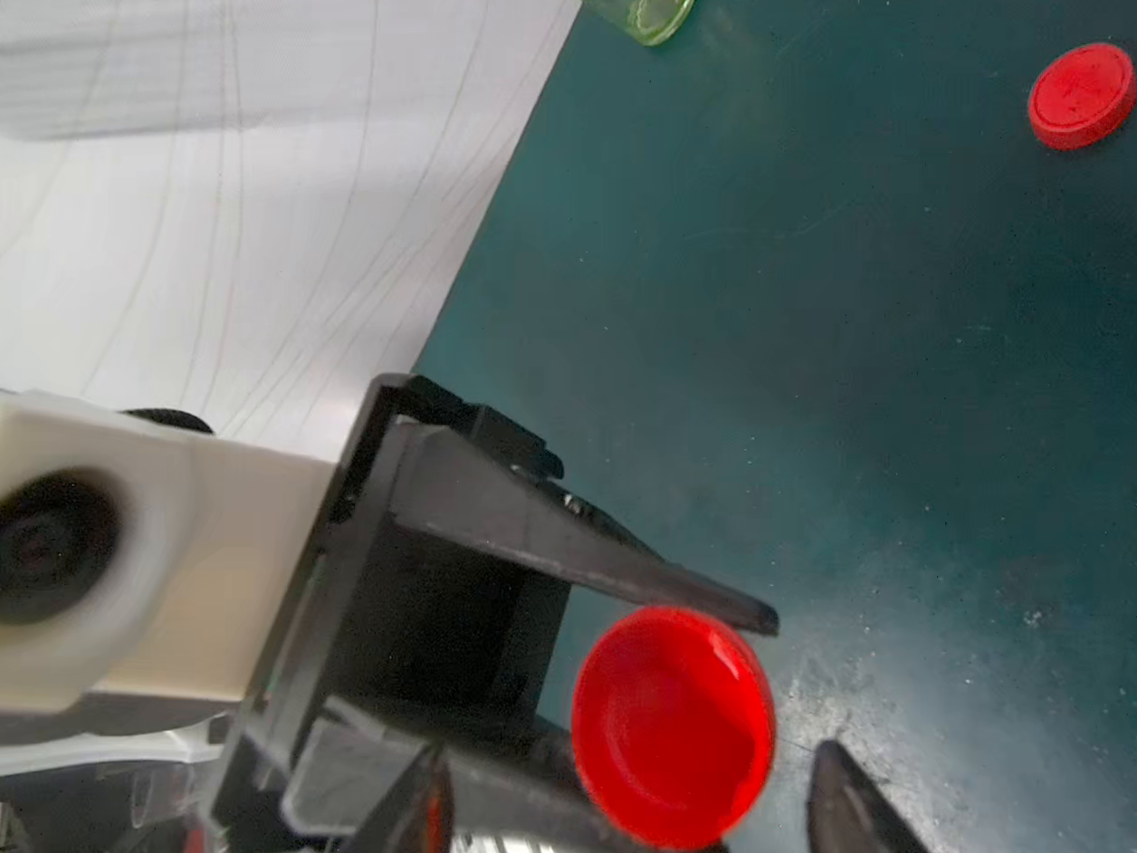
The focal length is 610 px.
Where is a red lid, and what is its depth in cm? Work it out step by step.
Pixel: (1086, 90)
Edges: (1064, 54), (1101, 139)
Size in the image = √((1101 − 1064)² + (139 − 54)²) = 93 px
Physical size ≈ 3.6 cm
Distance = focal length × physical size ÷ size in the image = 610 × 3.6 ÷ 93 = 23.6 cm
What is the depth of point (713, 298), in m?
0.36
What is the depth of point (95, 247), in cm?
46.6
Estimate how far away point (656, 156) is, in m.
0.41
